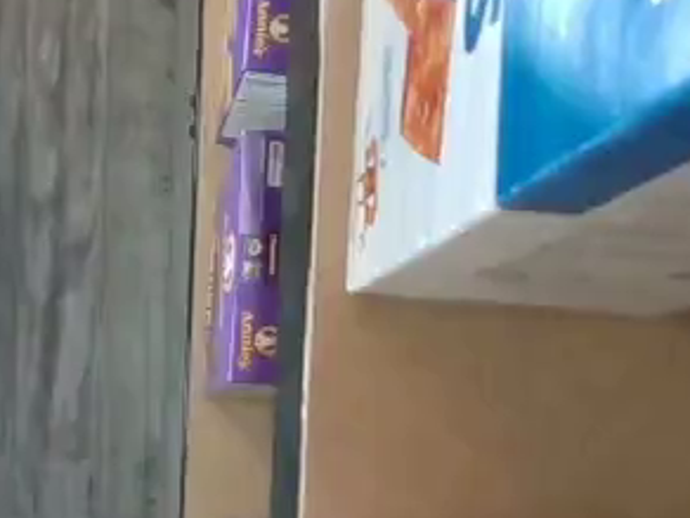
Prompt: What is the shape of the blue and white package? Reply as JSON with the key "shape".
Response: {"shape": "rectangular box"}

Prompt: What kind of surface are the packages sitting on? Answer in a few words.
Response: Tan, wood-like shelves

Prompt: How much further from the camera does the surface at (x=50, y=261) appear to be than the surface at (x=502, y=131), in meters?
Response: 0.837m

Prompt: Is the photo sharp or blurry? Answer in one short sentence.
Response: The photo is somewhat blurry, so the small print is hard to read.

